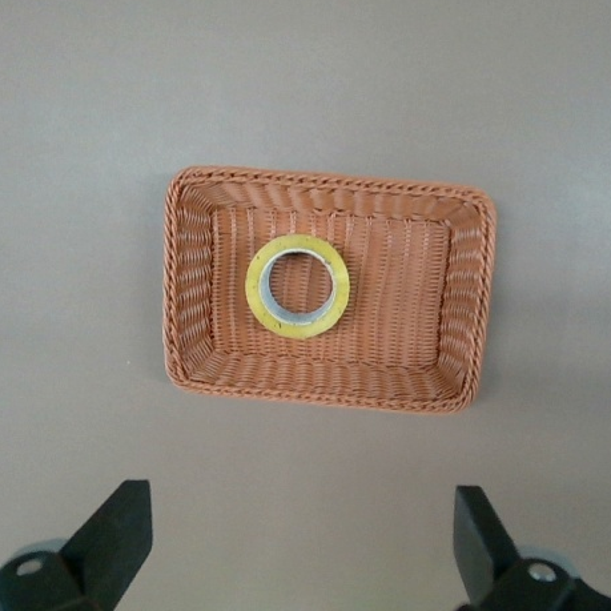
Query: If this photo were printed on thin paper and viewed from the front, which side would the brown basket seen at (414, 242) be on, left or right?
Result: right
Query: If the camera swivels sideways, in which direction, right or left, does the brown basket seen at (414, 242) get centred before it is lost?
Result: right
